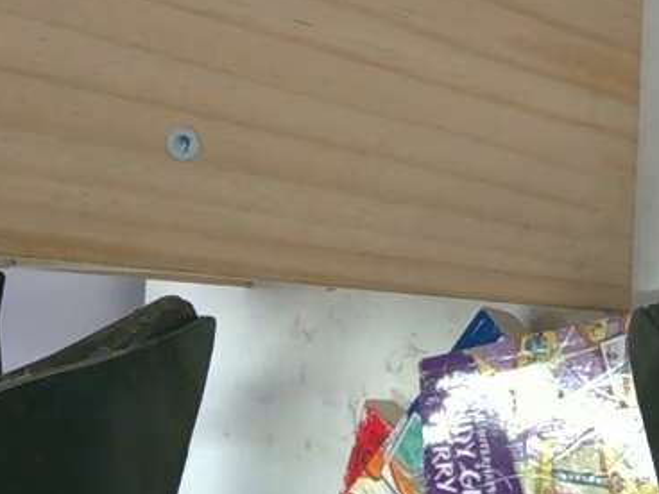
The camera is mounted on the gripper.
Prompt: How far does the camera sit from the spot at pixel (6, 0)?
(a) 1.749 metres
(b) 0.208 metres
(c) 0.860 metres
(d) 0.423 metres
Response: (b)

Prompt: From where this photo was taken, how far away is the spot at pixel (153, 484)?
(a) 0.286 metres
(b) 0.191 metres
(c) 0.127 metres
Response: (c)

Prompt: Camera-to-spot at pixel (529, 6) range?
(a) 0.303 metres
(b) 0.643 metres
(c) 0.442 metres
Response: (a)

Prompt: Let me know the depth of the spot at pixel (228, 242).
(a) 0.237 metres
(b) 0.113 metres
(c) 0.496 metres
(d) 0.054 metres
Response: (a)

